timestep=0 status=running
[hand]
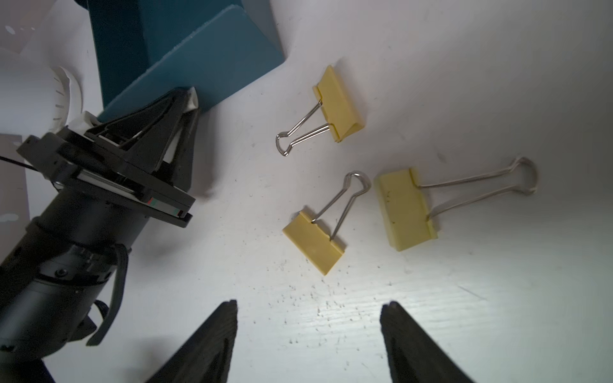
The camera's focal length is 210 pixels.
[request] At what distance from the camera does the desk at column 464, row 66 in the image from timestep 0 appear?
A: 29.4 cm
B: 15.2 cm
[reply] B: 15.2 cm
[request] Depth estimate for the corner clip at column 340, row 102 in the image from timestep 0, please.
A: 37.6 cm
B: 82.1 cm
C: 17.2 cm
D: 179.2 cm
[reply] C: 17.2 cm
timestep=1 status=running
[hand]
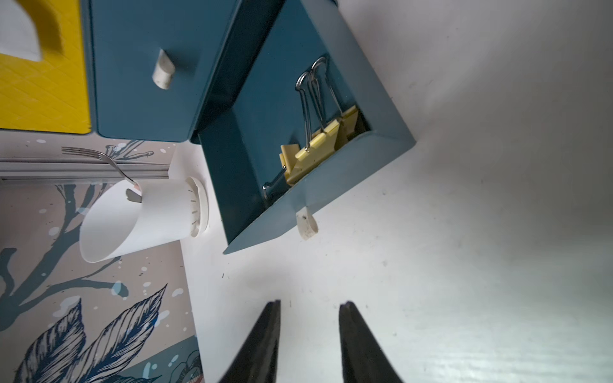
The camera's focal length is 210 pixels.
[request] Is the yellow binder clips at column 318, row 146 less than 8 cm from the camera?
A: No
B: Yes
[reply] A: No
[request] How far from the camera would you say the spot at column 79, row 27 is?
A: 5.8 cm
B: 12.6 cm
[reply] B: 12.6 cm
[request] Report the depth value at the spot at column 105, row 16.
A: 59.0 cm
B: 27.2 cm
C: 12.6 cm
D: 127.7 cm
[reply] C: 12.6 cm
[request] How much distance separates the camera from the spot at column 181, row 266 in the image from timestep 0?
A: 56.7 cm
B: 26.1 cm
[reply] B: 26.1 cm
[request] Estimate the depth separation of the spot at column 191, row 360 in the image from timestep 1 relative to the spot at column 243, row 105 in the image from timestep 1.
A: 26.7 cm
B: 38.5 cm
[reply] A: 26.7 cm
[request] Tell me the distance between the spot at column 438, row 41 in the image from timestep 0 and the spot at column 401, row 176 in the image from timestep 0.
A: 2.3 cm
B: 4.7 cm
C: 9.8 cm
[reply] C: 9.8 cm
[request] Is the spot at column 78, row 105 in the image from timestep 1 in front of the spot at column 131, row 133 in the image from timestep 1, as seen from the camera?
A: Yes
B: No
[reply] A: Yes
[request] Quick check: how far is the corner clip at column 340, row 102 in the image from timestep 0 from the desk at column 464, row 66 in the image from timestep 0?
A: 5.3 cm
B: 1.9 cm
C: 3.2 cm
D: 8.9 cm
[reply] D: 8.9 cm
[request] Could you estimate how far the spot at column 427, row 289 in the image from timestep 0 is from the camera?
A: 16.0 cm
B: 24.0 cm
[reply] A: 16.0 cm
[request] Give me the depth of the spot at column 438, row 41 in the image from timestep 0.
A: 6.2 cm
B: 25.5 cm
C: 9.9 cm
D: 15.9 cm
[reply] D: 15.9 cm
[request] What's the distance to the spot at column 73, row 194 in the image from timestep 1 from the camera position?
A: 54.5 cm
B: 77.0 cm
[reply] A: 54.5 cm
